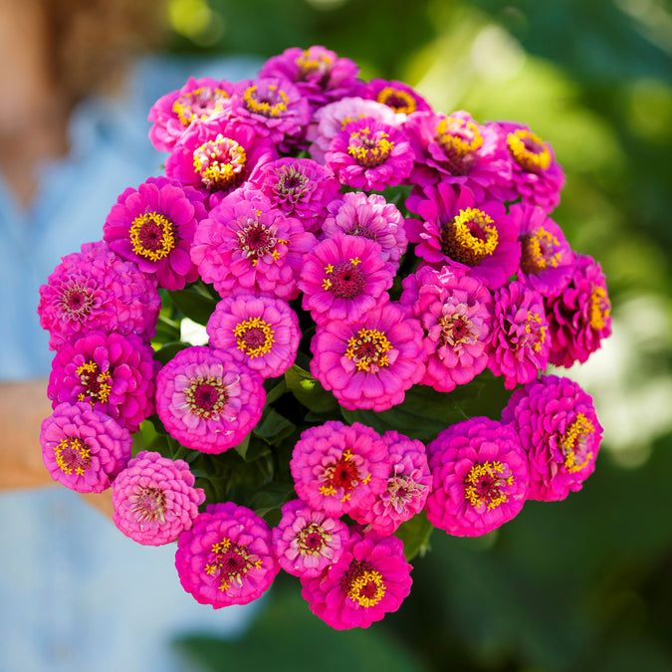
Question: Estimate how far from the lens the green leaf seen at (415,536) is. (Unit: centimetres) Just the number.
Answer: 56.5

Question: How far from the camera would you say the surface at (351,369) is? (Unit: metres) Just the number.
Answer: 0.480

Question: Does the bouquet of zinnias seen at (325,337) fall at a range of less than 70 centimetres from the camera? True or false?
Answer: true

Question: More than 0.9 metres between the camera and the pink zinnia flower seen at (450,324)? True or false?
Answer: false

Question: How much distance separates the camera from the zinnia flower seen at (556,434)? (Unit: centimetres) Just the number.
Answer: 52.2

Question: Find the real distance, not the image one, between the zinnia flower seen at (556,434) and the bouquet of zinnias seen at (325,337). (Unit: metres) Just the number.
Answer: 0.123

